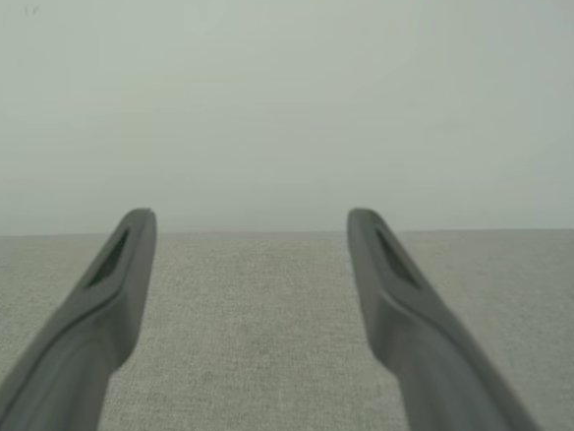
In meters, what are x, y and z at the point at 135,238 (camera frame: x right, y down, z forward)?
(-0.031, 0.005, 0.097)

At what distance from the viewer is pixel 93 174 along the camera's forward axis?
70.2 centimetres

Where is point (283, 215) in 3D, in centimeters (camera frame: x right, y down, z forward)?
(-0.5, 0.0, 71.2)

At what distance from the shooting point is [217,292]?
15.98 inches

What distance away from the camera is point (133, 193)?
0.710m

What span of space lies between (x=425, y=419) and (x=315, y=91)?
0.595m

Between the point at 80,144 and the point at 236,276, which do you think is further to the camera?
the point at 80,144

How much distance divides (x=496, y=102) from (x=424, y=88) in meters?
0.094

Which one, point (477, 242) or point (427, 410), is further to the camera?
point (477, 242)

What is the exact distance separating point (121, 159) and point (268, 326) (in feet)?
1.421

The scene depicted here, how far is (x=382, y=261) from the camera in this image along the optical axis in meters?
0.093

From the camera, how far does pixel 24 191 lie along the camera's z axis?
72.0cm

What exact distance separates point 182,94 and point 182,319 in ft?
1.231

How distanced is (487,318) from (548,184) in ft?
1.258

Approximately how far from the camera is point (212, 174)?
2.268ft

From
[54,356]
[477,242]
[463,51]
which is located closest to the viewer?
[54,356]

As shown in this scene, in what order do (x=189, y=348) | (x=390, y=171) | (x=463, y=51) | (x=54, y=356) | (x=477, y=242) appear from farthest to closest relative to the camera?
(x=390, y=171)
(x=463, y=51)
(x=477, y=242)
(x=189, y=348)
(x=54, y=356)

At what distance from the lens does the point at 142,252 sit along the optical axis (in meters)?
0.097

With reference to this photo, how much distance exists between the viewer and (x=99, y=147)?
68.2 centimetres

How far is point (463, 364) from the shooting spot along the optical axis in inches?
2.87

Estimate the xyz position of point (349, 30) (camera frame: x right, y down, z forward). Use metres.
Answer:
(0.078, -0.233, 0.603)

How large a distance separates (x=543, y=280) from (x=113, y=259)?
40.9 cm

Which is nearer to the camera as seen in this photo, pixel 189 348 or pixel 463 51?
pixel 189 348
